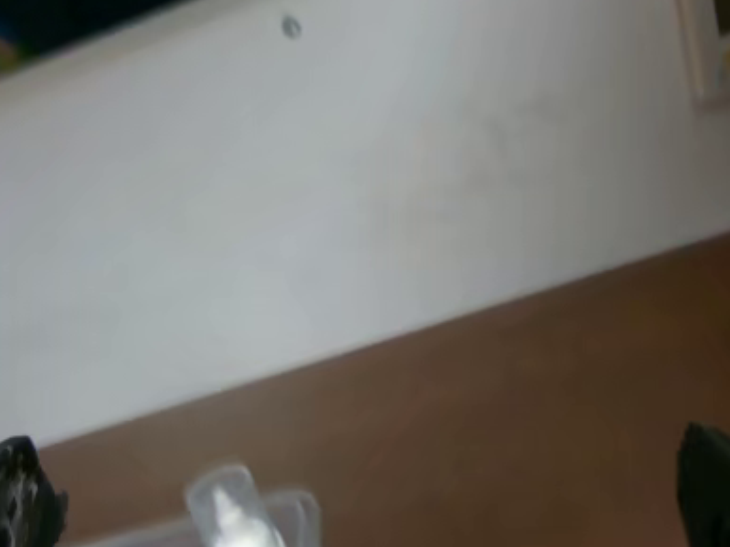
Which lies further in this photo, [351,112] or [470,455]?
[351,112]

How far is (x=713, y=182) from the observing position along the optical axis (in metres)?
0.61

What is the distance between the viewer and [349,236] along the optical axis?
62.3 centimetres

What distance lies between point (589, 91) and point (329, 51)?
0.809ft

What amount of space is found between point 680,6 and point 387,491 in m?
0.49

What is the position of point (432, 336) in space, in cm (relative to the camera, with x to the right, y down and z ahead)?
(6.9, 6.5, 64.0)

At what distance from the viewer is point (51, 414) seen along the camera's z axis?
69.1 cm

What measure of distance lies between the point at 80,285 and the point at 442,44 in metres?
0.44

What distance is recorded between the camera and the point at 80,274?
63.1 centimetres

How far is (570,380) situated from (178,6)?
18.75 inches

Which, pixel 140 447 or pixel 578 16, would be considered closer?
pixel 578 16

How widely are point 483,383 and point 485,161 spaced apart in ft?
0.70

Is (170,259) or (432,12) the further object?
(170,259)

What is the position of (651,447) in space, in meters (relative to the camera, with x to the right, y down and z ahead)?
(0.186, 0.113, 0.411)

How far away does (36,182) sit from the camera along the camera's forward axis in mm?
595

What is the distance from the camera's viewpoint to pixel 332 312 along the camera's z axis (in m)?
0.65

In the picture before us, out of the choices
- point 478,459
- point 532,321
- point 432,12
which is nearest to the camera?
point 478,459

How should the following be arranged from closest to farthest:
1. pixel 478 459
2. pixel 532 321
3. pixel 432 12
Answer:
pixel 478 459
pixel 432 12
pixel 532 321

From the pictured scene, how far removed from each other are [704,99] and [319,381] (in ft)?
1.51

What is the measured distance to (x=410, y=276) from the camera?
640mm

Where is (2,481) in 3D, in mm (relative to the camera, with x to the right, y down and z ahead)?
(-47, 27, 78)

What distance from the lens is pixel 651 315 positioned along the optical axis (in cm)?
54.7

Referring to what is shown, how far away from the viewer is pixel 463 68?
1.856ft
